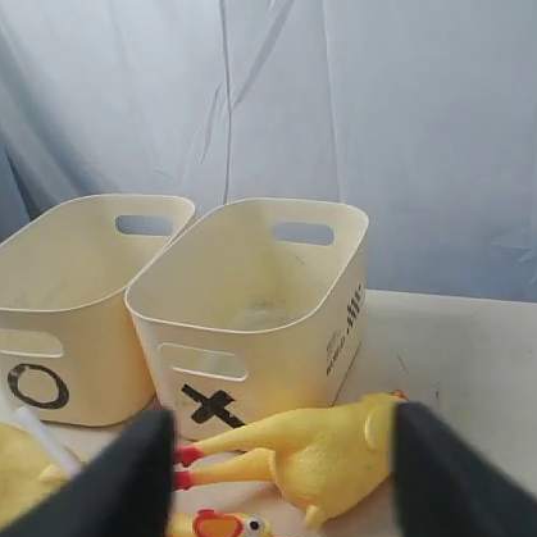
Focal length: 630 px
Query: What left/right and up/down correction puts the red feet at x=190, y=454 dead ahead of the jaws?
Result: left: 64 millimetres and down: 207 millimetres
Query: How much more forward travel do the fingers need to be level with the red feet at x=190, y=454?
Result: 287 millimetres
